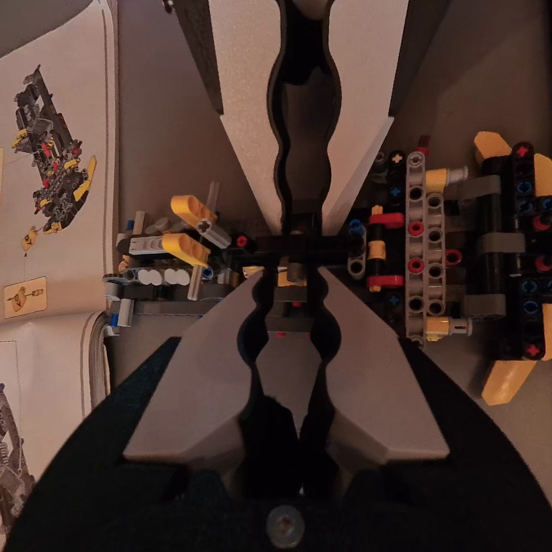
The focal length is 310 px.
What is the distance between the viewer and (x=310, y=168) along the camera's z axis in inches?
7.39

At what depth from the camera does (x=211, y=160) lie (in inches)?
8.44

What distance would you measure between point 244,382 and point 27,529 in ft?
0.15

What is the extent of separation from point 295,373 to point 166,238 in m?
0.09

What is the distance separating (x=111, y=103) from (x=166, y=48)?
2.26 inches

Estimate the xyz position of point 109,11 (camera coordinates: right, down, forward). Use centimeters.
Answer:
(-12.9, -20.3, 27.7)

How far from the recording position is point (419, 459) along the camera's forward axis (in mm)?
58

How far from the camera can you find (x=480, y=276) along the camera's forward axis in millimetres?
124

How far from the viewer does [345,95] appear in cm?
12.1

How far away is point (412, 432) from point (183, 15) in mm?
149

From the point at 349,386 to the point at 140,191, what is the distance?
0.683 ft

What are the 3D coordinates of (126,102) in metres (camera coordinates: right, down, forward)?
(-0.110, -0.126, 0.255)

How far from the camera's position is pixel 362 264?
0.450 ft

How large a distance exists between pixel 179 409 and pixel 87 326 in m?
0.15

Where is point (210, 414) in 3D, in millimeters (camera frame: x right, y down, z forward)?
(-15, 32, 70)

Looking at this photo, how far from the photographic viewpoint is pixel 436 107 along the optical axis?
170 millimetres

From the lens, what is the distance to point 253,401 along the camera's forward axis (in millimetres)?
73

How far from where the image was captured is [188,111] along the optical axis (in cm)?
23.1
